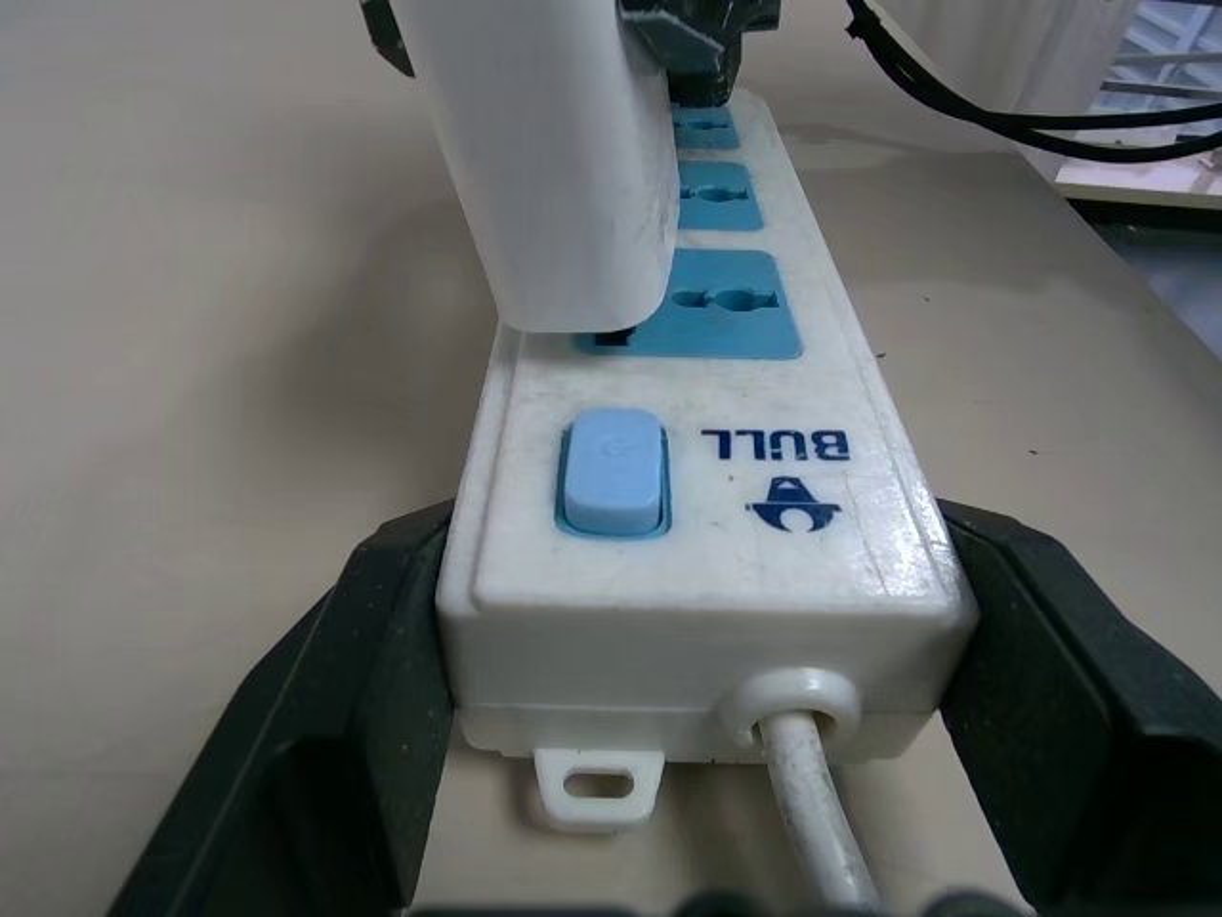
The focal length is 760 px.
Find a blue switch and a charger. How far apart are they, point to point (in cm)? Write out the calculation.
Blue switch: at (611, 472), depth ≈ 8.5 cm
Charger: at (556, 172), depth ≈ 7.8 cm
Gap in the image plane ≈ 3.2 cm
Depth gap = 8.5 − 7.8 = 0.7 cm
Distance = √(gap in the image plane² + depth gap²) = √(3.2² + 0.7²) = 3.3 cm
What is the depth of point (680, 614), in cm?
7.7
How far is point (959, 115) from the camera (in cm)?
24.7
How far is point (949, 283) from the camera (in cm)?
19.2
